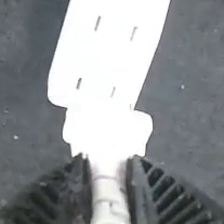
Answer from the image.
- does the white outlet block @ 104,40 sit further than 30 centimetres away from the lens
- No.
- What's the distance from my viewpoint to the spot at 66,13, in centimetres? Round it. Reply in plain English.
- The spot at 66,13 sits 17 centimetres from the camera.
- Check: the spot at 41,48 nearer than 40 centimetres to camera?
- Yes.
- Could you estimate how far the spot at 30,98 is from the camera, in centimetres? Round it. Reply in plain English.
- Relative to the camera, the spot at 30,98 sits at a depth of 19 centimetres.
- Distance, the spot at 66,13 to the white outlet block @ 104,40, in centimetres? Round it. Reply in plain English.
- The vector from the spot at 66,13 to the white outlet block @ 104,40 has a length of 2 centimetres.
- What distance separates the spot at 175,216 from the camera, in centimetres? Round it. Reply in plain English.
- The camera is separated from the spot at 175,216 by 11 centimetres.
